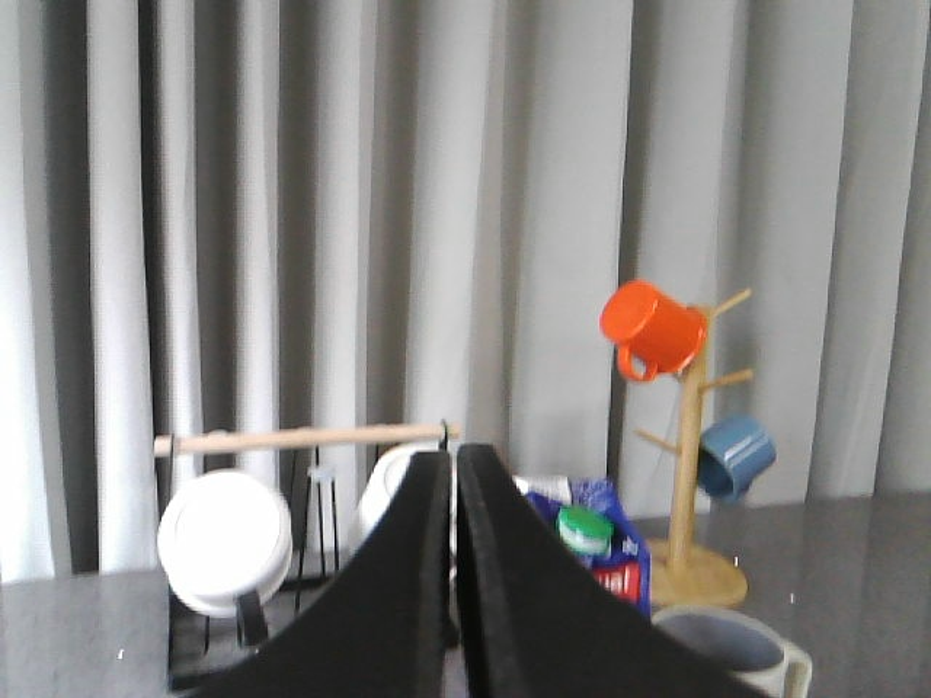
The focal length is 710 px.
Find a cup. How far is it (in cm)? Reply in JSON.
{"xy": [655, 330], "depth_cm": 63.3}
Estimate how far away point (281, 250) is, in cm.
71.2
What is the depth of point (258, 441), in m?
0.563
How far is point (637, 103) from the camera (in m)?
0.814
